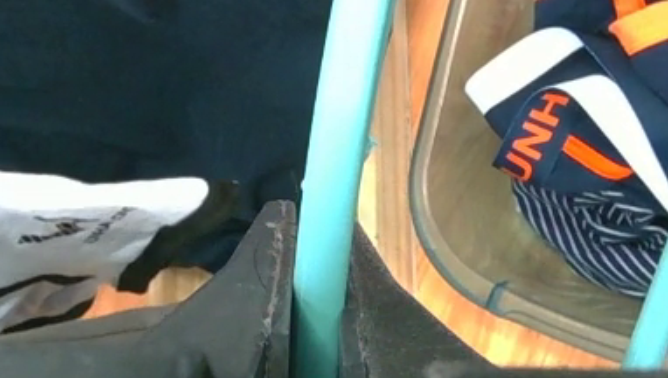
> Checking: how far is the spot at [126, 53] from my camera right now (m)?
0.513 metres
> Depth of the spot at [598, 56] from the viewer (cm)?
38.5 centimetres
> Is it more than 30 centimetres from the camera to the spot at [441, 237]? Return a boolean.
true
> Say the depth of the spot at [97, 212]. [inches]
12.4 inches
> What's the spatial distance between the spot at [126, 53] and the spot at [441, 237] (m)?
0.246 metres
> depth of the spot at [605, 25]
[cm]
40.5 centimetres
